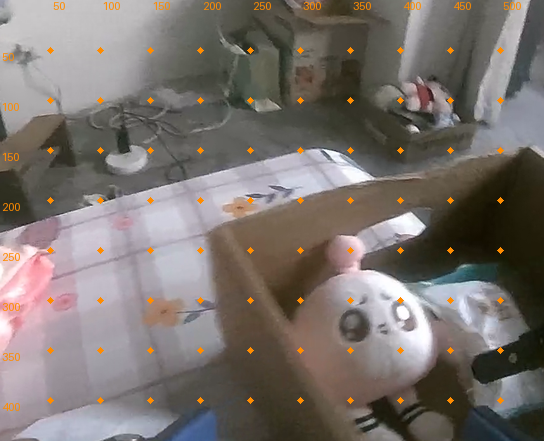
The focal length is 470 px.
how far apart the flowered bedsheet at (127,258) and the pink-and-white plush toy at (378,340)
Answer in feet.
0.8

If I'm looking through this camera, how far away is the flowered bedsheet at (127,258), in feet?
1.4

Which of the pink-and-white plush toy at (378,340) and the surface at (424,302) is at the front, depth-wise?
pink-and-white plush toy at (378,340)

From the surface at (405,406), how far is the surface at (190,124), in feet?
4.7

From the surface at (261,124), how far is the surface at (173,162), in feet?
1.1

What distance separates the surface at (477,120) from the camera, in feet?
5.3

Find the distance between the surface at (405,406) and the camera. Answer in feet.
0.9

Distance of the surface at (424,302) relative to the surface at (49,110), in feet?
5.7

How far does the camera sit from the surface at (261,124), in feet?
5.2

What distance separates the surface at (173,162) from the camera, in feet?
4.7

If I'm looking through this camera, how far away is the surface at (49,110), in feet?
5.5

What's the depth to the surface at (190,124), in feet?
5.2

